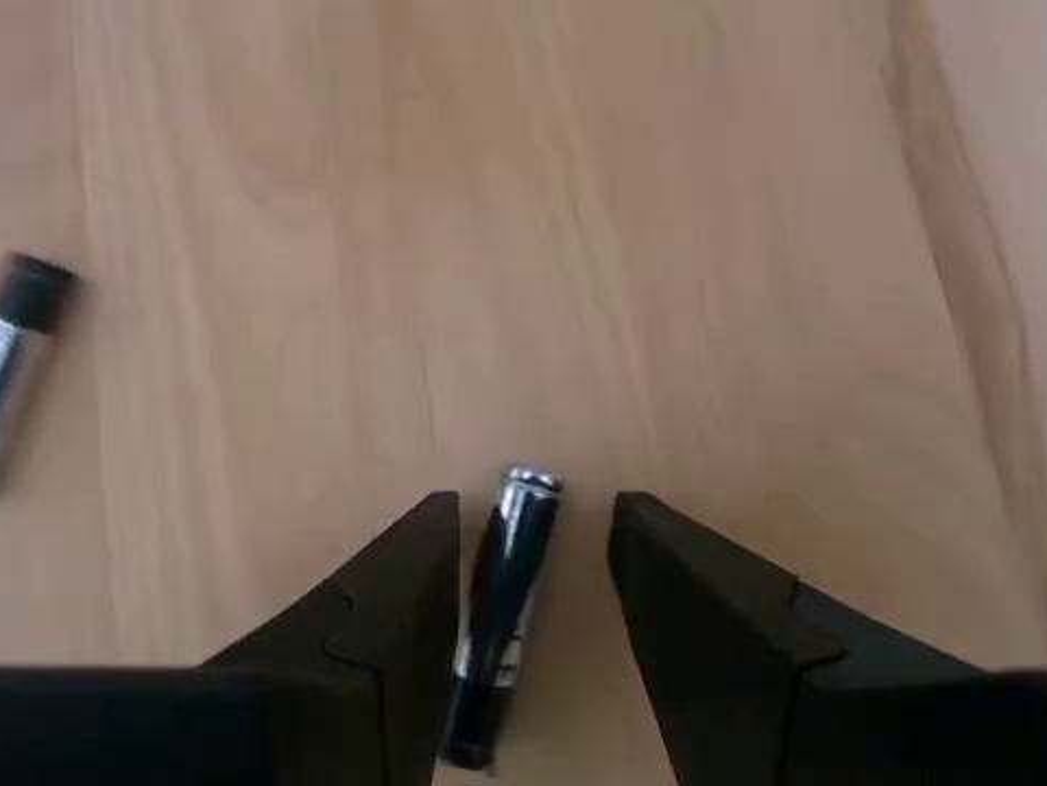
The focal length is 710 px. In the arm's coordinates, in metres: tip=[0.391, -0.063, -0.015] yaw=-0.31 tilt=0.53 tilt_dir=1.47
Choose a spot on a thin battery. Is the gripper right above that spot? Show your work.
Thin battery: pixel (500, 590)
Going straight down, the gripper lands at: (553, 523)
Offset right in the picture ~ -0.007 m
Offset up in the picture ~ -0.008 m
Picture right, in the arm's axes = (cos(yaw), sin(yaw)) = (cos(-0.31), sin(-0.31)) = (0.952, -0.305)
Picture up, in the arm's axes = (-sin(yaw), cos(yaw)) = (0.305, 0.952)
Move = offset right * picture right + offset up * picture up = -0.007 * (0.952, -0.305) + (-0.008) * (0.305, 0.952) = (-0.009, -0.005) m
Target = tip + move = (0.391, -0.063) + (-0.009, -0.005) = (0.382, -0.068) m
Length of the move = sqrt((-0.009)**2 + (-0.005)**2) = 0.010 m
Lined up (within 0.02 m)? 0.010 < 0.02, so yes
